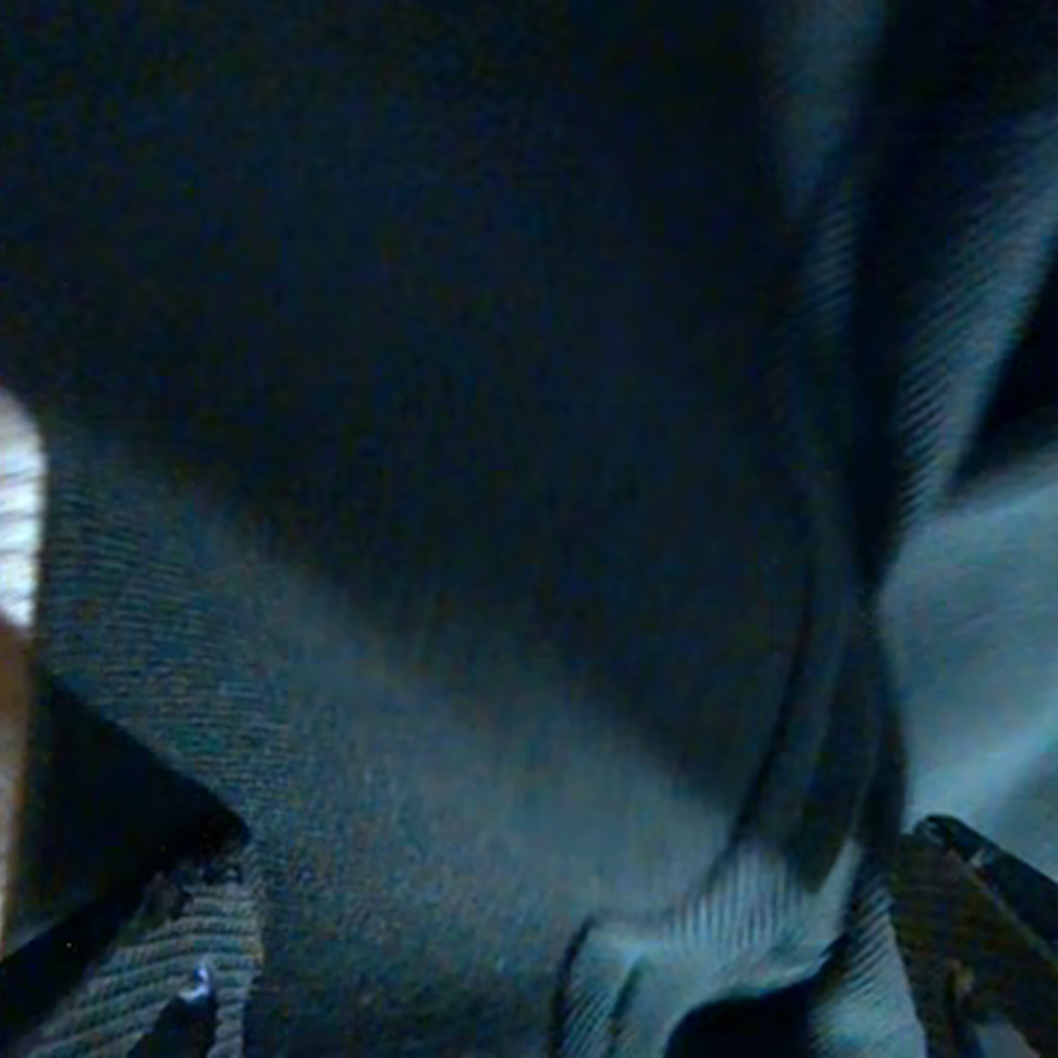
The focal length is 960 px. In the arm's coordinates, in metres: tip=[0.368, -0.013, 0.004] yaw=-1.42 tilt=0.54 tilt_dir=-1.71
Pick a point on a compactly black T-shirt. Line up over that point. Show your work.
Compactly black T-shirt: at (718, 395)
Spot straight below the gripper: (499, 765)
Offset right in the picture ≈ 0.028 m
Offset up in the picture ≈ 0.037 m
Picture right, in the arm's axes = (cos(yaw), sin(yaw)) = (cos(-1.42), sin(-1.42)) = (0.150, -0.989)
Picture up, in the arm's axes = (-sin(yaw), cos(yaw)) = (0.989, 0.150)
Move = offset right × picture right + offset up × picture up = 0.028 × (0.150, -0.989) + 0.037 × (0.989, 0.150) = (0.041, -0.022) m
Goal = tip + move = (0.368, -0.013) + (0.041, -0.022) = (0.409, -0.035) m
Distance to move = √(0.041² + (-0.022)²) = 0.047 m
Lined up to begin with (within 0.02 m)? 0.047 ≥ 0.02, so no
